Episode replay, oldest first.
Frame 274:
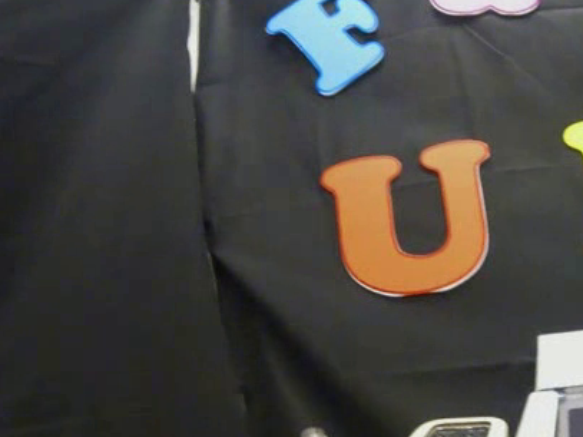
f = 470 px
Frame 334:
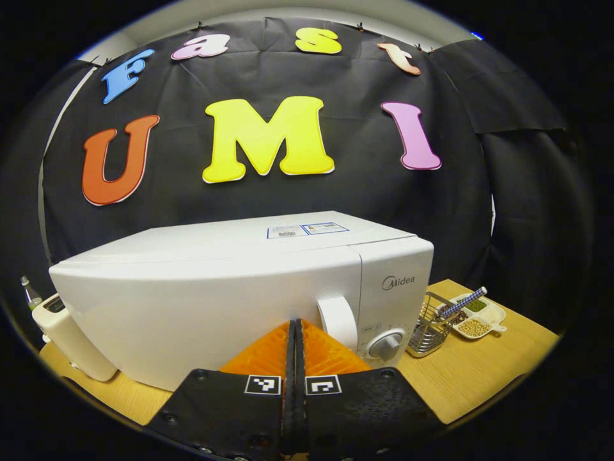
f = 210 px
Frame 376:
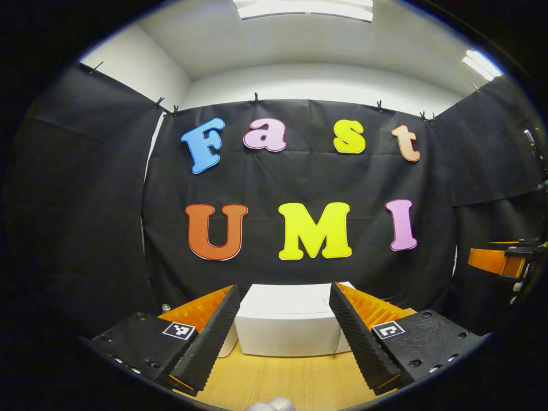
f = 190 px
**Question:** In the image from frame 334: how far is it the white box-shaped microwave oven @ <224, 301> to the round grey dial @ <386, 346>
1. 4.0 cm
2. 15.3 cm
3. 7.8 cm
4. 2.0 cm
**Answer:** 2

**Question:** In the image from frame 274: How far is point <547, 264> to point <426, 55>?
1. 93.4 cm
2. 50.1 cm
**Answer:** 2

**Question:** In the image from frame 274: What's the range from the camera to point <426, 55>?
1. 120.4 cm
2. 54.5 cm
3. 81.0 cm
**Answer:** 3

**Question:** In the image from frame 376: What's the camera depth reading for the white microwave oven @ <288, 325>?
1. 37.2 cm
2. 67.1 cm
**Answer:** 1

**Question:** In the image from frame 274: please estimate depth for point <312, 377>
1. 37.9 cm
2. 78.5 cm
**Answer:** 2

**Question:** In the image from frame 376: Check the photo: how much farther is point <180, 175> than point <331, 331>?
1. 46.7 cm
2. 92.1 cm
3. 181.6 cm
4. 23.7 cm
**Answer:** 1

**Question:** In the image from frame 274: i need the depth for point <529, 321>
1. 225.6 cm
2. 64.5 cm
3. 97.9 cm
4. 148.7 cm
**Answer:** 2

